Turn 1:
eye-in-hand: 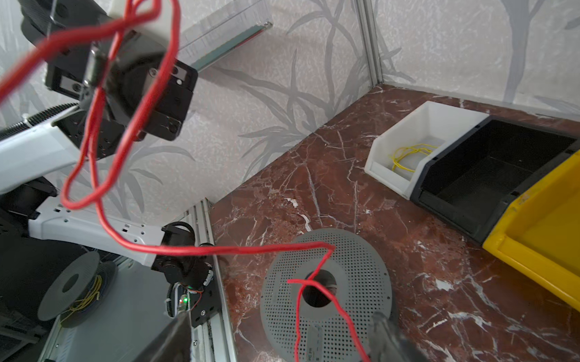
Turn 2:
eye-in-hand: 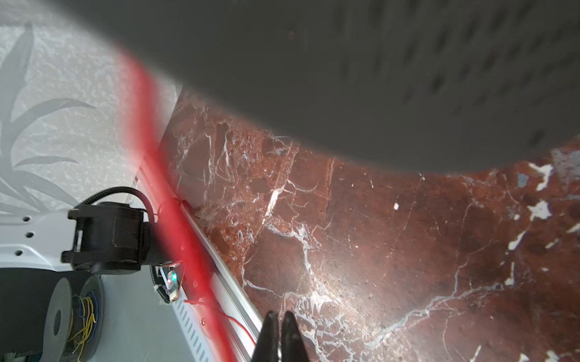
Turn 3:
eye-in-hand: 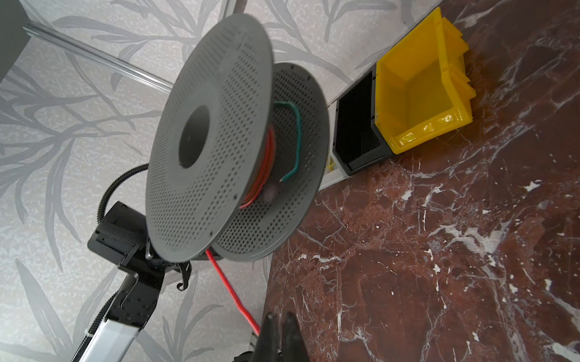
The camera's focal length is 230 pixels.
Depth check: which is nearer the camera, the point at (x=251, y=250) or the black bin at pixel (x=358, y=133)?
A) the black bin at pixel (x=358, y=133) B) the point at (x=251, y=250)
B
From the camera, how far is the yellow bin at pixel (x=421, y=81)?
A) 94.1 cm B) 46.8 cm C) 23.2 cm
B
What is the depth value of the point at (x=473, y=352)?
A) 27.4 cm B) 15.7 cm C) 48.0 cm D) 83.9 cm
A
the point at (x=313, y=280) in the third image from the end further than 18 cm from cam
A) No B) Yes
B
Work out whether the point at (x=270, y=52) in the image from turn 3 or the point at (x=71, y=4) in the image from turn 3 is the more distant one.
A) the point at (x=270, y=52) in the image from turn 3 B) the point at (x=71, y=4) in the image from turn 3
B
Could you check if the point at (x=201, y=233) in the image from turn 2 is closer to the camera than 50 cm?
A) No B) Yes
B
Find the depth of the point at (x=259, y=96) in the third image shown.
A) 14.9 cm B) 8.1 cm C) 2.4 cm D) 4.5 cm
A
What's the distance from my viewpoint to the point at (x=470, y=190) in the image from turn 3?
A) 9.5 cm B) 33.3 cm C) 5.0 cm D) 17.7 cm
B
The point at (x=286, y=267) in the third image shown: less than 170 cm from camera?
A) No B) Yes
B
